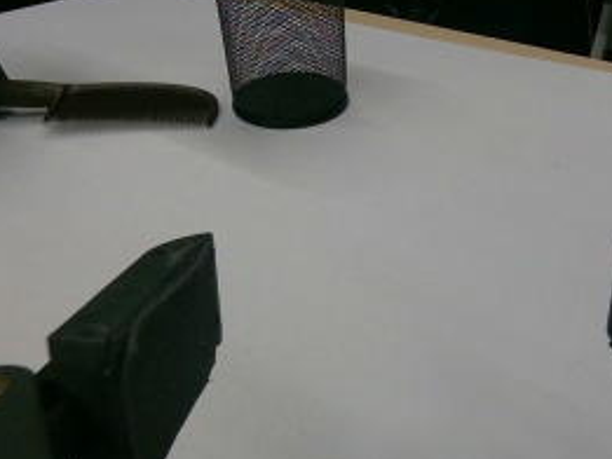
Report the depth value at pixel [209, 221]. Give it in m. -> 0.270
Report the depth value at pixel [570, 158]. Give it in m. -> 0.292
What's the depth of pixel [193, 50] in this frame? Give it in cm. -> 46.9
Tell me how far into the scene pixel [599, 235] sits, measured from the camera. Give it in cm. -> 23.7
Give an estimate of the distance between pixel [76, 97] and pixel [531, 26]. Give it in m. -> 1.665
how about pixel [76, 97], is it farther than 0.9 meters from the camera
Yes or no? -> No
